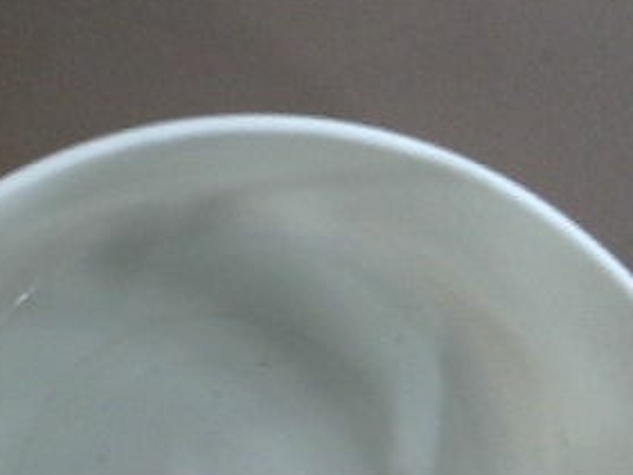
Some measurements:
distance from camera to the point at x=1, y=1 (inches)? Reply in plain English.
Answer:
Measured from the camera, the point at x=1, y=1 is 6.0 inches away.
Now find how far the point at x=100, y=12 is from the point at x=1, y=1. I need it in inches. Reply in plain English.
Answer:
The point at x=1, y=1 and the point at x=100, y=12 sit about 0.6 inches from each other.
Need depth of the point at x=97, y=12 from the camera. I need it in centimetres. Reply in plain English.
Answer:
Along the camera's viewing axis, the point at x=97, y=12 is 15.6 centimetres out.
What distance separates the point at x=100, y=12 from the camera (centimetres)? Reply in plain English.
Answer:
Seen from the camera, the point at x=100, y=12 lies at a depth of 15.6 centimetres.
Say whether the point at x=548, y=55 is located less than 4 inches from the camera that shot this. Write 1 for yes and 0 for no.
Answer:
0
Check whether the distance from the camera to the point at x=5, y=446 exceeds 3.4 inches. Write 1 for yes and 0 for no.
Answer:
1
